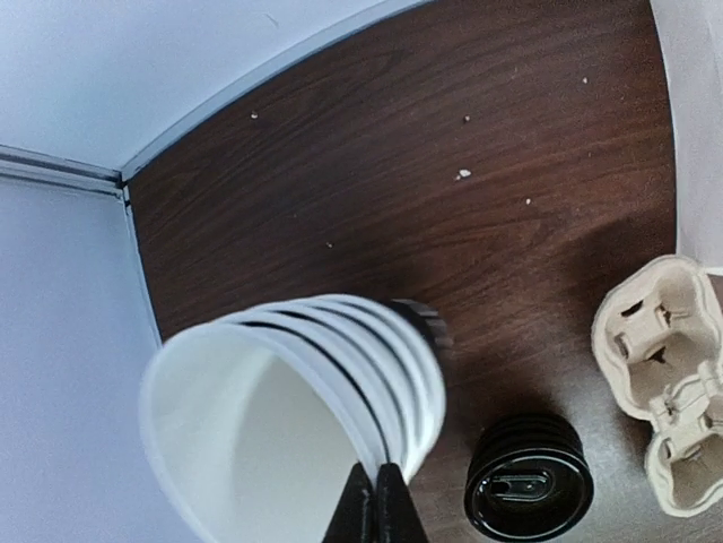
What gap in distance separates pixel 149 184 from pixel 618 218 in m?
0.48

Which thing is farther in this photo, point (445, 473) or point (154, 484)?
point (154, 484)

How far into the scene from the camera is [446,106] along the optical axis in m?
0.29

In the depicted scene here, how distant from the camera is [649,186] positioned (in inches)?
9.57

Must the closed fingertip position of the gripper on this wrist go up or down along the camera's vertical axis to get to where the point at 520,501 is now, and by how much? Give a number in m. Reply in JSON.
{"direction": "down", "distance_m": 0.102}

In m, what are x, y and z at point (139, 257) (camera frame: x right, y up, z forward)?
(-0.276, 0.031, 0.395)

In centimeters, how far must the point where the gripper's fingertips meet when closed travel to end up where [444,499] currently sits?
25.5

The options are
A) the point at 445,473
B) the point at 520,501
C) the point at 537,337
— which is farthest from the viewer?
the point at 445,473

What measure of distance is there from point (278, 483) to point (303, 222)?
0.24 m

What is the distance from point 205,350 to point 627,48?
38.2 cm

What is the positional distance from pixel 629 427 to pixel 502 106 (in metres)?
0.28

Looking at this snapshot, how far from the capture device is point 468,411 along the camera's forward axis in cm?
29.1

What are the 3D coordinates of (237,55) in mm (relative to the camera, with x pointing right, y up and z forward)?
(-137, 232, 325)

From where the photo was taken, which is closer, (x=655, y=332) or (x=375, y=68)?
(x=655, y=332)

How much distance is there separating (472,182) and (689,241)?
180mm

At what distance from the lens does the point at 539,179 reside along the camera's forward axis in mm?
270

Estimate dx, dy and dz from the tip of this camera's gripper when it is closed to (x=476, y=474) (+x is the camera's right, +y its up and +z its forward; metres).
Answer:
(0.067, -0.072, 0.128)

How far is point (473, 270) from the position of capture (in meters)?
0.29

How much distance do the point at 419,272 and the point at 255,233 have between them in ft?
0.52

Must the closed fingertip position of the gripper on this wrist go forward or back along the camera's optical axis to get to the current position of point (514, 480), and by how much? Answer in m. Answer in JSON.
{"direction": "forward", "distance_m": 0.129}

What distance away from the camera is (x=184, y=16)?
249mm

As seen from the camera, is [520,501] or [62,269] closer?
[520,501]

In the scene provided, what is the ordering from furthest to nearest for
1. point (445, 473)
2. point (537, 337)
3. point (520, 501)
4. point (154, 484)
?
point (154, 484), point (445, 473), point (537, 337), point (520, 501)

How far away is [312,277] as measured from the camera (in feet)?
1.07

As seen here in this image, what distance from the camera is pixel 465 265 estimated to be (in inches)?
11.40

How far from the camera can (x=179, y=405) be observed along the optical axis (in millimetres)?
112

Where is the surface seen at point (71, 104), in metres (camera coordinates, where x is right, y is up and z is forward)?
(-0.307, 0.183, 0.276)
